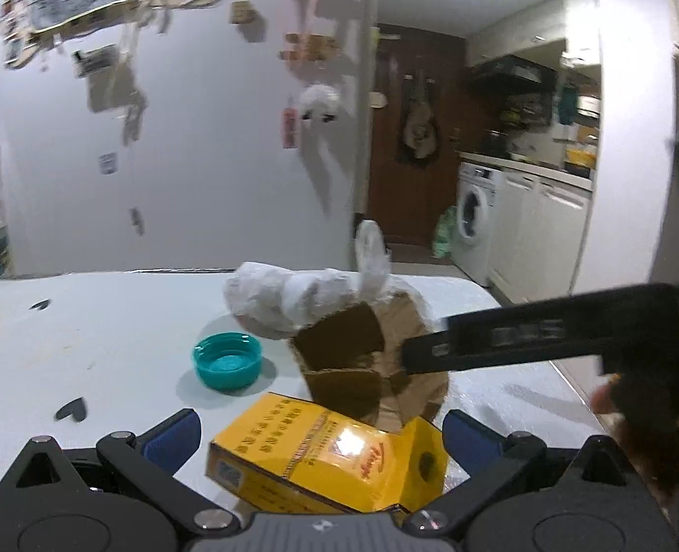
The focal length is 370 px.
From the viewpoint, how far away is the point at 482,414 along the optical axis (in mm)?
221

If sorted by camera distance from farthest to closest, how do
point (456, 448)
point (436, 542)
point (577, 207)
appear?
point (577, 207)
point (456, 448)
point (436, 542)

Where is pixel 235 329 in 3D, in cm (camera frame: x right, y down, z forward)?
(-9.0, 4.6, 30.5)

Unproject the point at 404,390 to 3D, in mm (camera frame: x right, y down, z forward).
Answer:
(35, 60, 186)

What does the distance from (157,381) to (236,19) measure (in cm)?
89.9

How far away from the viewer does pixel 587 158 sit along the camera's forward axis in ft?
4.484

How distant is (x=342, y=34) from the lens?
78.3cm

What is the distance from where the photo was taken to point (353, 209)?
0.961 metres

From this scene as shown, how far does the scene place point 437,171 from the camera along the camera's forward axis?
302.3cm

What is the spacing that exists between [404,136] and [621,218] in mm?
2056

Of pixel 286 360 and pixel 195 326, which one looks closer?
pixel 286 360

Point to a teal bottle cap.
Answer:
[227,359]

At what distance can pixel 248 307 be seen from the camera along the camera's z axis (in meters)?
0.296

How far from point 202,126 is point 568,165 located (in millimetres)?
1622

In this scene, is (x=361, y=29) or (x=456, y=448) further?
(x=361, y=29)

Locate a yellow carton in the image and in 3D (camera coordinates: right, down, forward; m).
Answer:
[323, 460], at (-0.006, 0.076, 0.139)

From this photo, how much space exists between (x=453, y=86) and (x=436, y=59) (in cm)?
28.2

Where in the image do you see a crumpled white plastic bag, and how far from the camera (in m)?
[293,293], 0.281 m

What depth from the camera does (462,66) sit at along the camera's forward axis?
8.926ft

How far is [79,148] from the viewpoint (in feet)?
2.677
